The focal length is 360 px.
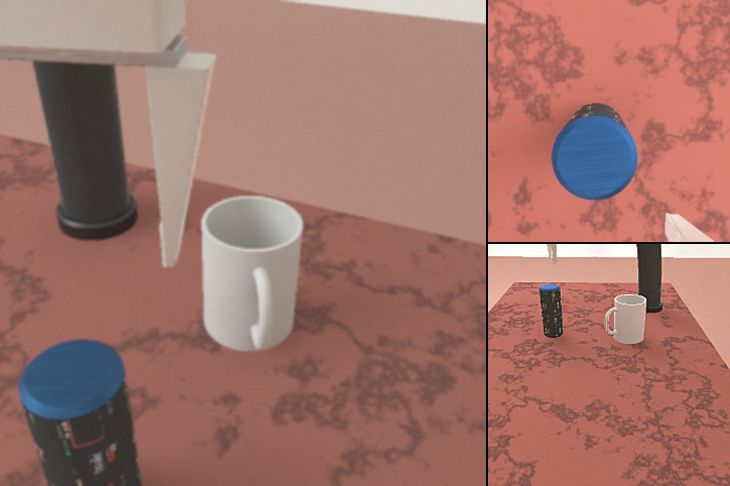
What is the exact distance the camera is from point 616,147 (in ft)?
0.716

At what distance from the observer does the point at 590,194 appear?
0.221m

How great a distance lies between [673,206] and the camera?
36.2 centimetres

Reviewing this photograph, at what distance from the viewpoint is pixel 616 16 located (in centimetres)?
34.1

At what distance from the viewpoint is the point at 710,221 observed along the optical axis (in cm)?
36.5

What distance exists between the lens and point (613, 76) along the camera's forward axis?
0.347 metres

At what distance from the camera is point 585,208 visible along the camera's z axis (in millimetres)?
360

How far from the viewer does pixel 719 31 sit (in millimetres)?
345

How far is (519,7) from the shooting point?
13.29 inches
